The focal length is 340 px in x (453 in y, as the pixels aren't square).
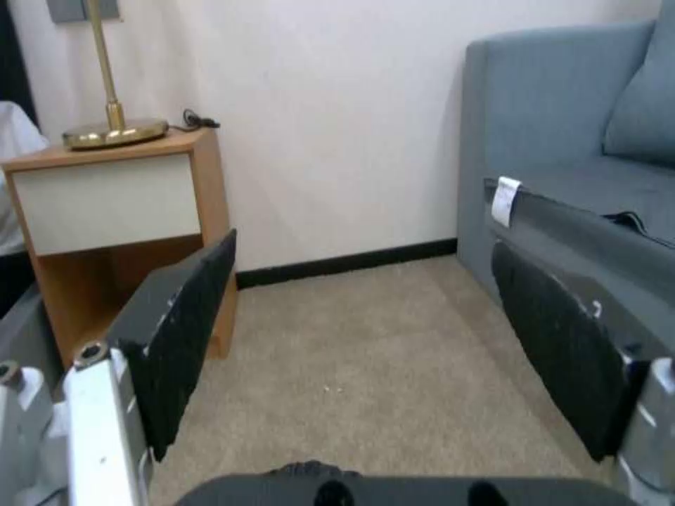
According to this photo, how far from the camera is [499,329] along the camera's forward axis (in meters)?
0.924

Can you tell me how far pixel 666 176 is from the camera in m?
0.806

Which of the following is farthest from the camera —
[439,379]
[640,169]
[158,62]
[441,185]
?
[441,185]

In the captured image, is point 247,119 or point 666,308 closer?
point 666,308

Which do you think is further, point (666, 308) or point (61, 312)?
point (61, 312)

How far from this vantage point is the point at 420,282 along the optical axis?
3.781 feet

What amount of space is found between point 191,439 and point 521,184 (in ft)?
2.881

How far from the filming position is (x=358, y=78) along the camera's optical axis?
110.1cm

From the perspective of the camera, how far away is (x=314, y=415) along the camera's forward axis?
2.420 ft

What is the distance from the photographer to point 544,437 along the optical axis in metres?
0.656

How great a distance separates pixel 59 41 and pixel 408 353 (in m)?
1.169

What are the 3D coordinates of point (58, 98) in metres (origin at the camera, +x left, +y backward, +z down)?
(0.819, -0.995, -0.335)

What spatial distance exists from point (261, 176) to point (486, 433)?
845 mm

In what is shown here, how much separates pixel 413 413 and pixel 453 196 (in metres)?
0.709

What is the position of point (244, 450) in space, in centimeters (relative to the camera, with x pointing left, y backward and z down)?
(18.3, -67.7, 29.9)

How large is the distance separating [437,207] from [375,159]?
27.3 cm

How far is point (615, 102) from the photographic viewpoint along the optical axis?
1.044 meters

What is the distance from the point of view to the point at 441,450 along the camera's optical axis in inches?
25.70

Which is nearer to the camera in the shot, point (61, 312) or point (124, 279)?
point (61, 312)

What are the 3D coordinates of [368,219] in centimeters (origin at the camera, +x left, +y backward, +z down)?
(-11.5, -121.4, -8.3)

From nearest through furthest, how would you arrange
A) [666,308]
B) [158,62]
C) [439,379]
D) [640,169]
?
[666,308] < [439,379] < [640,169] < [158,62]

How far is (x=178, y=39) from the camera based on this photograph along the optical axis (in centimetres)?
100.6

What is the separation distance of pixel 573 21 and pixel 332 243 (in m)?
1.001
